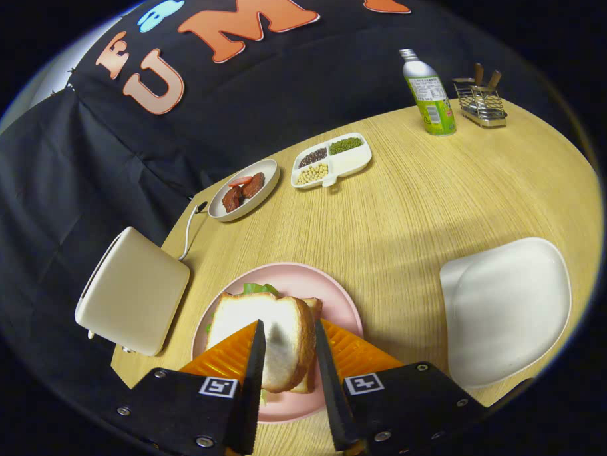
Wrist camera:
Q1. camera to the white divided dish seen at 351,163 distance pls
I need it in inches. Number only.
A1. 13.5

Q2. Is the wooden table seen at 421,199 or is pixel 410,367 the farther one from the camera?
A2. wooden table seen at 421,199

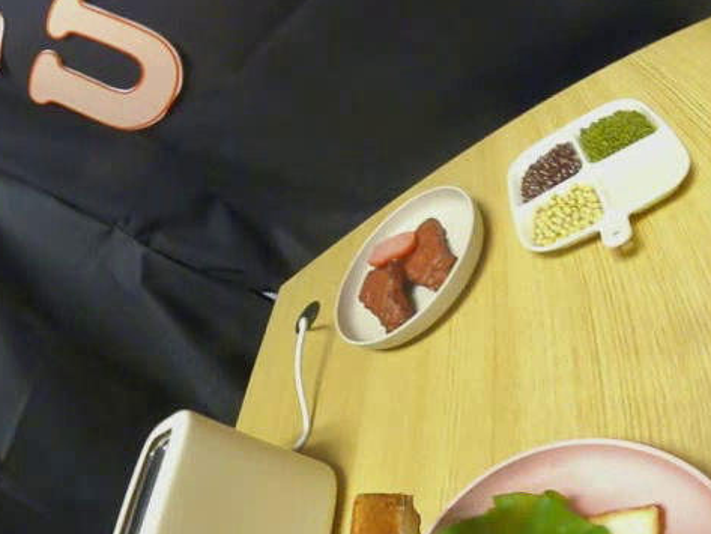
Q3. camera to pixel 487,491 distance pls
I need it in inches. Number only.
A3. 9.5

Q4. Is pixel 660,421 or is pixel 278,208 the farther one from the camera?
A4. pixel 278,208

